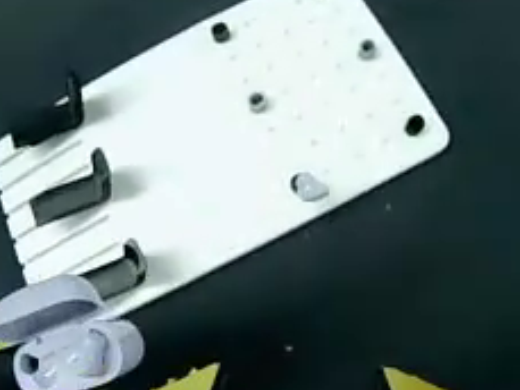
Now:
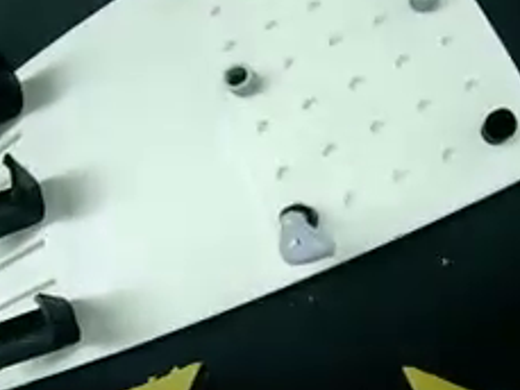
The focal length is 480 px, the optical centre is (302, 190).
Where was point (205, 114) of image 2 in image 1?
[232, 123]
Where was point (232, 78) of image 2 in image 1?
[253, 100]
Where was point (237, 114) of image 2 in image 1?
[254, 123]
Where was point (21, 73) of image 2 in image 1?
[83, 94]
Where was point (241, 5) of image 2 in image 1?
[251, 54]
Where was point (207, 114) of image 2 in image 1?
[234, 123]
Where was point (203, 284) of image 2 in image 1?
[237, 232]
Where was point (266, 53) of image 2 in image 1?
[271, 85]
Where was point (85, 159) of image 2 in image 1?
[140, 156]
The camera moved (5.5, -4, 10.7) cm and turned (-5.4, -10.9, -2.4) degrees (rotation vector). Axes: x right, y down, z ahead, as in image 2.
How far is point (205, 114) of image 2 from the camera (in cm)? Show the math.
Match in image 1: (232, 123)
Lens distortion: small
Without the rotation = (232, 123) rotated by (5.4, 10.9, 2.4) degrees = (327, 76)
Shift in x = 327 - 205 = 122 px
Pixels from centre = 327 - 302 = 25 px
Depth = (focal length × move right - pixels from centre × move ahead) / shift = (480 × 5.5 - 25 × 10.7) / 122 = (2640 - 267.5) / 122 = 2372.5 / 122 = 19.4 cm
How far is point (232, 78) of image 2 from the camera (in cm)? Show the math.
Match in image 1: (253, 100)
Lens distortion: small
Without the rotation = (253, 100) rotated by (5.4, 10.9, 2.4) degrees = (349, 52)
Shift in x = 349 - 232 = 117 px
Pixels from centre = 349 - 302 = 47 px
Depth = (focal length × move right - pixels from centre × move ahead) / shift = (480 × 5.5 - 47 × 10.7) / 117 = (2640 - 502.9) / 117 = 2137.1 / 117 = 18.3 cm
